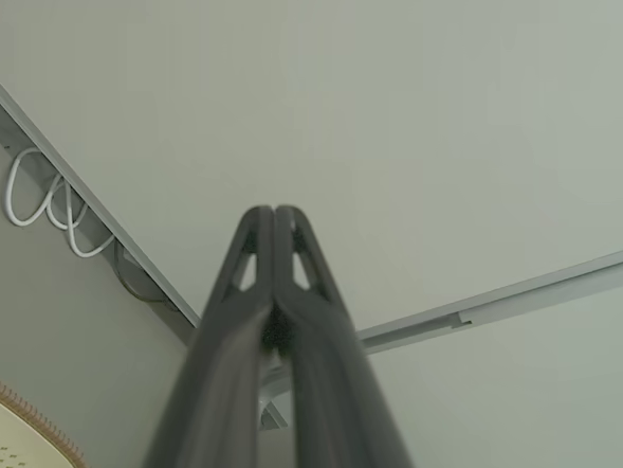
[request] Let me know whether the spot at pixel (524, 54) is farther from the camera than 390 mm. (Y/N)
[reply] Y
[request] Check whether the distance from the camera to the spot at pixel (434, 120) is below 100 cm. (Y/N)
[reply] Y
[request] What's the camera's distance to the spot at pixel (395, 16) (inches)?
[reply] 23.2 in
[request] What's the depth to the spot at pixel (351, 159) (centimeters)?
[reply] 71.3 cm
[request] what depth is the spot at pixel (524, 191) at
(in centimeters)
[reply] 75.1 cm
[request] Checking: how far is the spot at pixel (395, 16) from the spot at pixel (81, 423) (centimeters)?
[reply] 65.8 cm
